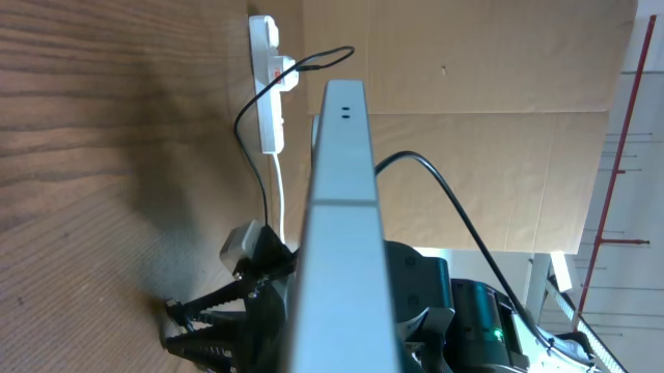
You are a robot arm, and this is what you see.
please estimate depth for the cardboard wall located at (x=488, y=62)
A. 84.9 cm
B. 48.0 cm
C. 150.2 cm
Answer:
A. 84.9 cm
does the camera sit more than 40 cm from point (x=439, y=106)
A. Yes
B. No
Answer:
A. Yes
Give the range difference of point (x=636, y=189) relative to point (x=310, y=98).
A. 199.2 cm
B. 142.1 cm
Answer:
A. 199.2 cm
